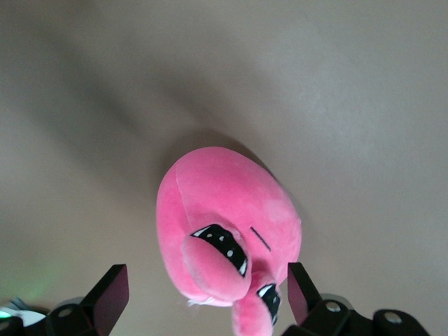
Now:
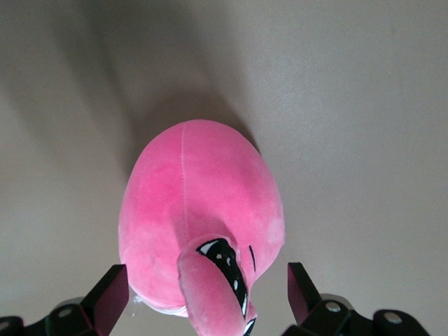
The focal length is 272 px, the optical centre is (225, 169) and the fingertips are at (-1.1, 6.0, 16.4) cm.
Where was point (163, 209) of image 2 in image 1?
[174, 221]
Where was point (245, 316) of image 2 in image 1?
[244, 275]
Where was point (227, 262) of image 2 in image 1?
[220, 239]
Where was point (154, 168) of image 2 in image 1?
[163, 195]
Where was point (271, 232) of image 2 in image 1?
[272, 212]
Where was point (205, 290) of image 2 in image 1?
[196, 257]
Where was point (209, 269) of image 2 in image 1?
[198, 244]
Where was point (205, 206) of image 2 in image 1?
[200, 207]
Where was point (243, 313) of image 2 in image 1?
[240, 273]
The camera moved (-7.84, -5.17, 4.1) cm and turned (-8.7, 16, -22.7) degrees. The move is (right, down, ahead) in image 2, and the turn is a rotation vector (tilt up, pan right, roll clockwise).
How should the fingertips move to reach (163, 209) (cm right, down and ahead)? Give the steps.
Same point in image 1: (174, 221)
Lens distortion: small
With the camera's turn undone = (174, 221) rotated by (8.7, -16, 22.7) degrees = (82, 141)
Parallax in x = 82 - 163 = -81 px
Pixels from centre = 82 - 225 = -143 px
Depth = (focal length × move right - pixels from centre × move ahead) / parallax = (272 × (-7.84) - (-143) × 4.1) / (-81) = (-2132.48 - (-586.3)) / (-81) = -1546.18 / (-81) = 19.1 cm
Right of the camera = (x - centre x) × depth / focal length = (163 - 225) × 19.1 / 272 = -4.4 cm
Down from the camera = (y - centre y) × depth / focal length = (209 - 169) × 19.1 / 272 = 2.8 cm
From the fingertips = (right, down, depth) - fingertips = (-4.4, 2.8, 19.1) - (-1.1, 6.0, 16.4) = (-3.3, -3.2, 2.7) cm
Between the fingers? no
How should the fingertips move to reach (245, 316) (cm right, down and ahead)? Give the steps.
Same point in image 1: (244, 275)
Lens distortion: small
With the camera's turn undone = (244, 275) rotated by (8.7, -16, 22.7) degrees = (135, 218)
Parallax in x = 135 - 245 = -110 px
Pixels from centre = 135 - 225 = -90 px
Depth = (focal length × move right - pixels from centre × move ahead) / parallax = (272 × (-7.84) - (-90) × 4.1) / (-110) = (-2132.48 - (-369)) / (-110) = -1763.48 / (-110) = 16.0 cm
Right of the camera ≈ 1.2 cm
Down from the camera ≈ 8.8 cm
From the fingertips = (right, down, depth) - fingertips = (1.2, 8.8, 16.0) - (-1.1, 6.0, 16.4) = (2.3, 2.8, -0.4) cm
Between the fingers? no
